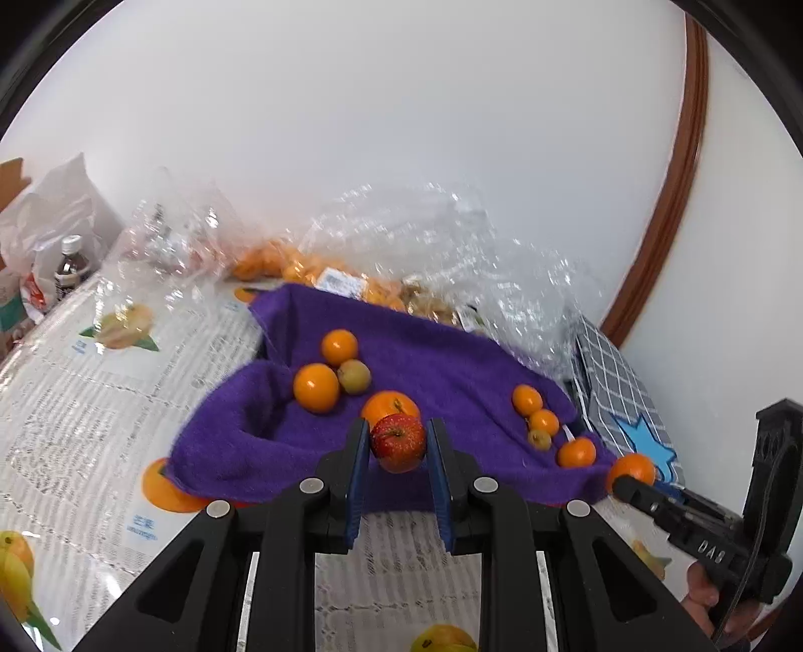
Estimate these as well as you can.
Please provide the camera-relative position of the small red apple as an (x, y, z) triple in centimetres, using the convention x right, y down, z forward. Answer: (0.0, 3.1, 10.7)
